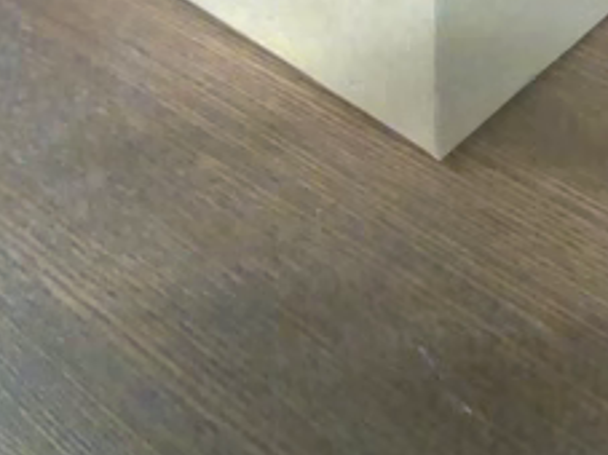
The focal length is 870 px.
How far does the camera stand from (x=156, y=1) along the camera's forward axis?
30.6 centimetres

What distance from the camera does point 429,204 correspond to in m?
0.238

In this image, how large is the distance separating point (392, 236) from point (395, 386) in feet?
0.146

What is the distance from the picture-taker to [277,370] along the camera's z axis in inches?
8.43

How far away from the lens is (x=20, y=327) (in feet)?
0.768

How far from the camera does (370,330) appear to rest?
21.7cm

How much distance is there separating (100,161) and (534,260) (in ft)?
0.429

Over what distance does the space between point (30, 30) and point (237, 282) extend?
0.133 m

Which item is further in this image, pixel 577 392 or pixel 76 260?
pixel 76 260

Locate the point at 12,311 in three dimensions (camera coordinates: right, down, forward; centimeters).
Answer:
(-7.8, 2.3, 23.8)

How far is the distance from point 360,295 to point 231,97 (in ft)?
0.277

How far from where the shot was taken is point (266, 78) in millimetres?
276

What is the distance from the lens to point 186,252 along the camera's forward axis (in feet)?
0.789

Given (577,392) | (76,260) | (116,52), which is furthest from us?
(116,52)

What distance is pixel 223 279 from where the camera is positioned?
0.234 m

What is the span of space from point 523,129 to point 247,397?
0.110 meters

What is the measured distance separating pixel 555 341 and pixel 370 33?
0.298 ft

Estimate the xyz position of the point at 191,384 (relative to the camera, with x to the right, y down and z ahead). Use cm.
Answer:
(-2.8, 3.9, 21.6)

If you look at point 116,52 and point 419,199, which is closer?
point 419,199

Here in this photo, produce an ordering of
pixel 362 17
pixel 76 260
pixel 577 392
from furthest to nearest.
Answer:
1. pixel 76 260
2. pixel 362 17
3. pixel 577 392

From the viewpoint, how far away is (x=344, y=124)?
260mm

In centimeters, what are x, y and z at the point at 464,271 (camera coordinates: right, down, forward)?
(4.2, 1.2, 22.3)
